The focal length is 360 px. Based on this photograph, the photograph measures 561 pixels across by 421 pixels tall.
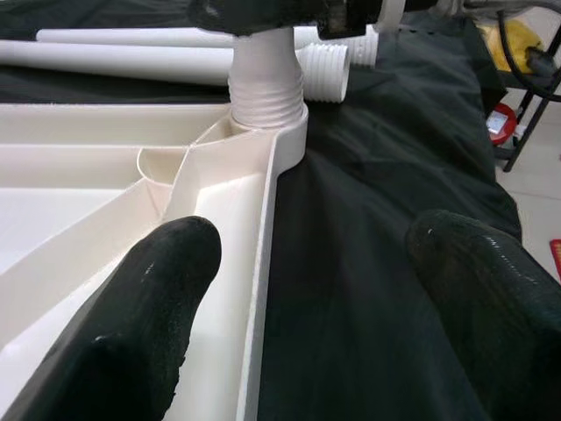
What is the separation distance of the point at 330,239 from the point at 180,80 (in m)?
0.213

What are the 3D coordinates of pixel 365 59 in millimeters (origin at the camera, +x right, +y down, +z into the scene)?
(73, -139, 326)

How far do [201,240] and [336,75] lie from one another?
0.234 metres

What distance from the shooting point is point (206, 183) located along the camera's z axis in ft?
0.724

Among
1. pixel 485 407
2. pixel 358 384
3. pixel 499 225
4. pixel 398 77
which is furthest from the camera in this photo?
pixel 398 77

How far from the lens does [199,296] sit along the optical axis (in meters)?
0.086

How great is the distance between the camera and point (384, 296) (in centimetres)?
17.2

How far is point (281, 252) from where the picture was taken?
0.192m

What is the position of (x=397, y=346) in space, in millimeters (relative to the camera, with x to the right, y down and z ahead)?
(49, 59, 154)

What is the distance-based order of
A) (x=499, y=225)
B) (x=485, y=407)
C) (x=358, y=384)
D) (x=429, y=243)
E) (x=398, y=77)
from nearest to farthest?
1. (x=485, y=407)
2. (x=429, y=243)
3. (x=358, y=384)
4. (x=499, y=225)
5. (x=398, y=77)

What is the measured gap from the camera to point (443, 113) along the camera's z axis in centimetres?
30.4

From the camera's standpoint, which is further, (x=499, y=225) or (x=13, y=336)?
(x=499, y=225)

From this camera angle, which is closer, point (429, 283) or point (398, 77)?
point (429, 283)

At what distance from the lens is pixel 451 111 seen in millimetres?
309

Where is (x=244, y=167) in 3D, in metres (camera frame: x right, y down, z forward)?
(-0.026, -0.026, 0.222)

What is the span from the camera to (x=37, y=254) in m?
0.155

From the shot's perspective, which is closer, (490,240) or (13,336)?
(490,240)

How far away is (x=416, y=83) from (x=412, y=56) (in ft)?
0.232

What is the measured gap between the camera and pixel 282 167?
0.236 metres

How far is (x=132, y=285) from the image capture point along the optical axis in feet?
0.208

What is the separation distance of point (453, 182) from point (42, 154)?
0.878 ft

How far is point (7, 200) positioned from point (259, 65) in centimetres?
17.9

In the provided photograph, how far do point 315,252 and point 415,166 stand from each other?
10.9 cm
